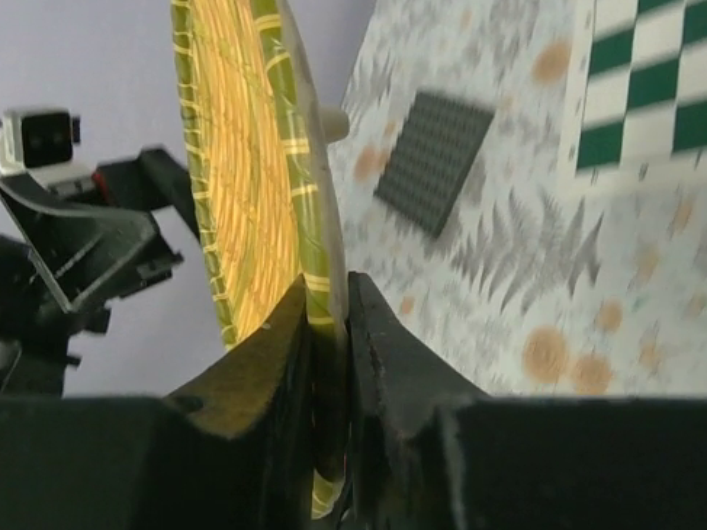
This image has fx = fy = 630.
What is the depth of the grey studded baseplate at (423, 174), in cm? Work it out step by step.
True size ~ 12.7 cm
Edges: (405, 217), (458, 97)
Size in the image = sqrt((458 - 405)**2 + (217 - 97)**2) = 131 px
Distance = focal length * true size / size in the image = 630 * 12.7 / 131 = 61.1 cm
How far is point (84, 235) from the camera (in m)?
0.385
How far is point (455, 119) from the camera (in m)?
0.594
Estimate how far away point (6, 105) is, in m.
0.765
